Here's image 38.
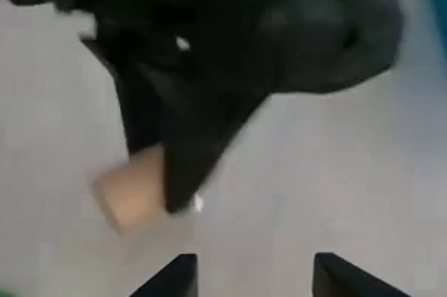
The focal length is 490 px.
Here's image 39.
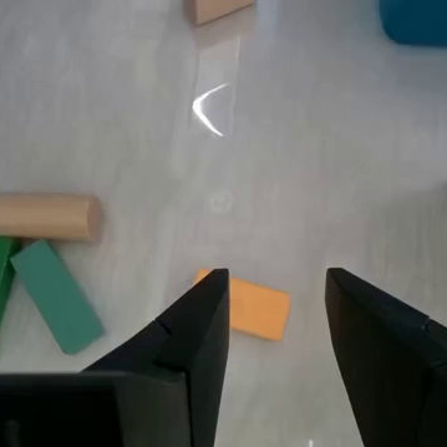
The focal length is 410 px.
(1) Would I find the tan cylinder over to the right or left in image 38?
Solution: left
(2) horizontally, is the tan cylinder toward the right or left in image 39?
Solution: left
